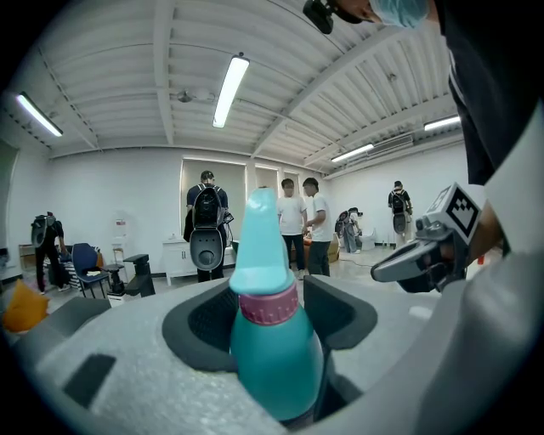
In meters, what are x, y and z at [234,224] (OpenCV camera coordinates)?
(-0.952, 0.232, 3.104)

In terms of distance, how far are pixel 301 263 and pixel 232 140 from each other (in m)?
3.104

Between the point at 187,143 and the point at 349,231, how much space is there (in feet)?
15.328

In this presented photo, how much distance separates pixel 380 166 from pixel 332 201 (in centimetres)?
226.8

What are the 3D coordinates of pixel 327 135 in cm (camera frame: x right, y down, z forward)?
(134.9, -196.2, 270.9)

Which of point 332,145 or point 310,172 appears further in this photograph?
point 310,172

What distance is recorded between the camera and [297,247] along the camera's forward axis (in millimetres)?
2167

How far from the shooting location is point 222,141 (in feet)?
8.947

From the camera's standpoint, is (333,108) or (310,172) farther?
(310,172)

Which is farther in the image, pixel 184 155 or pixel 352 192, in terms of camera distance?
pixel 352 192

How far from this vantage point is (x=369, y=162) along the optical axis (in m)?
3.389

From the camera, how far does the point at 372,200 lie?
12.092 ft

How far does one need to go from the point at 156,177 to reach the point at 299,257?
11.026 feet

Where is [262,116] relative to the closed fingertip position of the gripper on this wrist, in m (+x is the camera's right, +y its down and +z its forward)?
(-0.205, -1.938, 1.983)

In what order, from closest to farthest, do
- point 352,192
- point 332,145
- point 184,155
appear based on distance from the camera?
point 184,155 → point 332,145 → point 352,192

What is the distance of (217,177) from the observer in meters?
2.970

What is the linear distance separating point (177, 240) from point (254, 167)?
260.7 centimetres

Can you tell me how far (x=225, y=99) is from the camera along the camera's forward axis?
4.162 ft

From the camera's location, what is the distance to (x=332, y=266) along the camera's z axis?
251.5 centimetres

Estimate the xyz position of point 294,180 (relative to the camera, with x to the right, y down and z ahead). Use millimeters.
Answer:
(746, -1189, 4244)

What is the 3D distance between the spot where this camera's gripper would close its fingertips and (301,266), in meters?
2.309

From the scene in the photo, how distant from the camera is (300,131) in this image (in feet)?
8.495

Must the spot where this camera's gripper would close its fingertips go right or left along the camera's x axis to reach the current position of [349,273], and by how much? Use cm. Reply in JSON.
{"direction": "right", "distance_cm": 140.4}

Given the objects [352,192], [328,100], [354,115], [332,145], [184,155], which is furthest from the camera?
[352,192]

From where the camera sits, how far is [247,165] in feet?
11.010

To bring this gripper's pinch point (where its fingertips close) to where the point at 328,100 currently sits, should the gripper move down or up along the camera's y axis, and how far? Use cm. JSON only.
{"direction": "up", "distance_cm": 202.3}

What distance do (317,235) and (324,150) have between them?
2.904 metres
